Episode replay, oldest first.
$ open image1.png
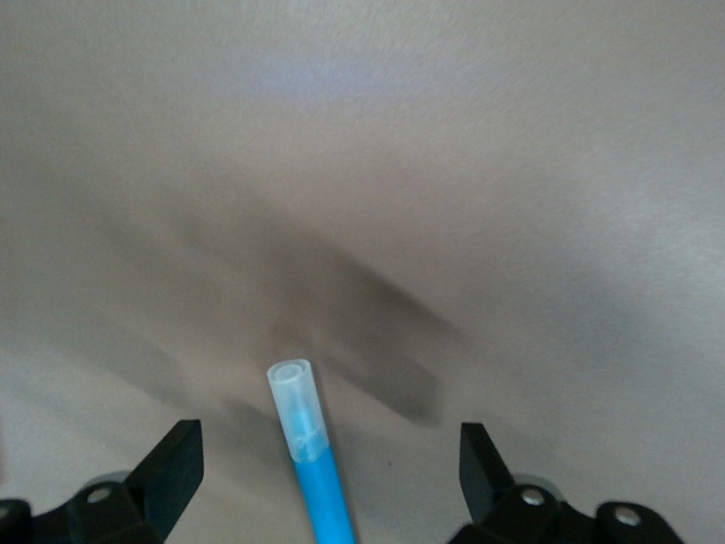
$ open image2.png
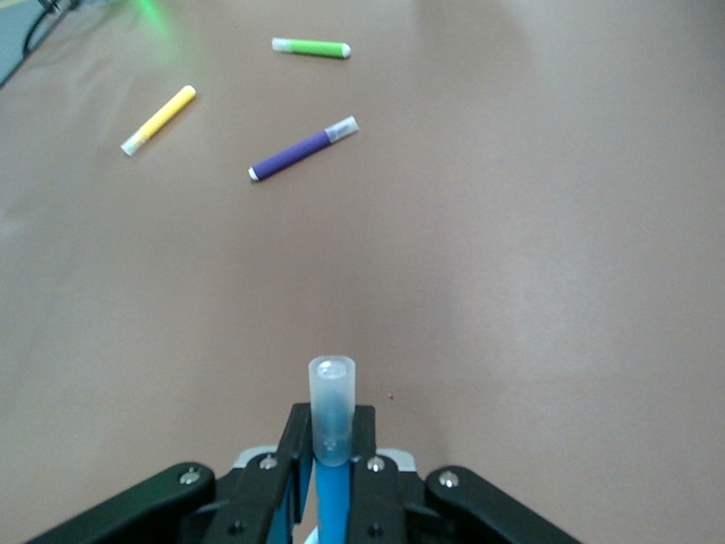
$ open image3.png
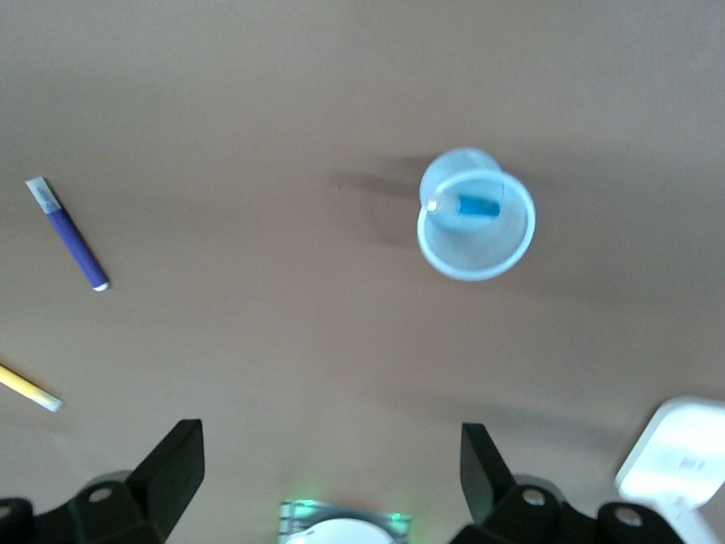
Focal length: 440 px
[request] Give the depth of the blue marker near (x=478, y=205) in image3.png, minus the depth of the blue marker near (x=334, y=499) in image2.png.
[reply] 26.6 centimetres
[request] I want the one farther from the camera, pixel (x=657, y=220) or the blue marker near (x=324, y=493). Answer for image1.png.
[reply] the blue marker near (x=324, y=493)
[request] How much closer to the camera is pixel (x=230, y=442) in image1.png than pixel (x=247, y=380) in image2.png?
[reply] 19.0 centimetres
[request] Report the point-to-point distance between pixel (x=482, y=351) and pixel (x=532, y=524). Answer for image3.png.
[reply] 42.7 centimetres
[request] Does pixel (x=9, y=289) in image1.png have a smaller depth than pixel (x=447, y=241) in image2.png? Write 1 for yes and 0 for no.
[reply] 1
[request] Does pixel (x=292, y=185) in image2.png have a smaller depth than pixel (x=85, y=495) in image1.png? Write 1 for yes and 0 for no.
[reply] 0
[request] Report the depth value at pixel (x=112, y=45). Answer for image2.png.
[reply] 78.8 centimetres
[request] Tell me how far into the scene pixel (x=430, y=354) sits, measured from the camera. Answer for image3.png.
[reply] 51.7 centimetres
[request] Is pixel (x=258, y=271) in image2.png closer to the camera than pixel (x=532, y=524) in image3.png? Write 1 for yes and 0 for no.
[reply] 0
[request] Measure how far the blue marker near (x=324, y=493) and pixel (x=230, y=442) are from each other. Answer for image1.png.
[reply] 4.2 centimetres
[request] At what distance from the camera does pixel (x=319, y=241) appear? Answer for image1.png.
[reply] 14.2 centimetres
